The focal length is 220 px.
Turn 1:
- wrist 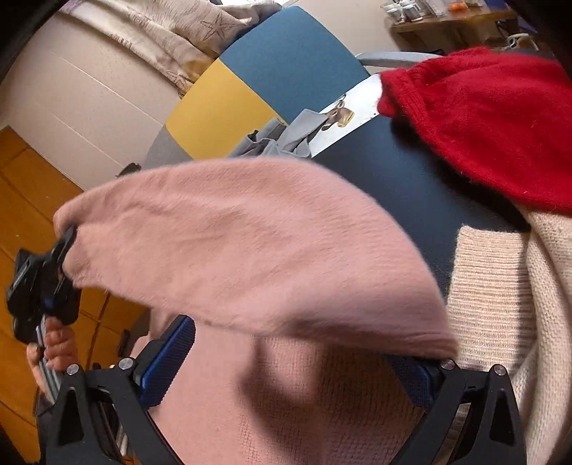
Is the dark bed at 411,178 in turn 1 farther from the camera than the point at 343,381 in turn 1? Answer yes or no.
Yes

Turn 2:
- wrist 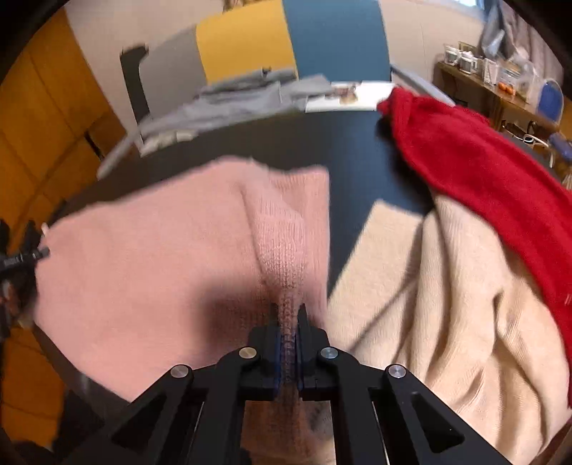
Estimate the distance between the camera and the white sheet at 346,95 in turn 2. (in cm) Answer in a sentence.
It's about 52.4 cm away.

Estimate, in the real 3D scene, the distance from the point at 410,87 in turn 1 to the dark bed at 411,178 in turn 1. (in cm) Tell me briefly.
~10.0 cm

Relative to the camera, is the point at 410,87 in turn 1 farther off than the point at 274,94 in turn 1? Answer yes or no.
No

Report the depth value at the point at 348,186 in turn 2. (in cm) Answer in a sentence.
I'd estimate 22.7 cm.

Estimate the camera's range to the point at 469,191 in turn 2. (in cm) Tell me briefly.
Approximately 14.4 cm.

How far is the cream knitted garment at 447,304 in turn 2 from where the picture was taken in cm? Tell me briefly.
About 11.0 cm from the camera.

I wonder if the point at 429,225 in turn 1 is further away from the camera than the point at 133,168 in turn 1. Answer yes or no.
No

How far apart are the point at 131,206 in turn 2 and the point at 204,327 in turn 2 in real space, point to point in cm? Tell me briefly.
roughly 20.9 cm

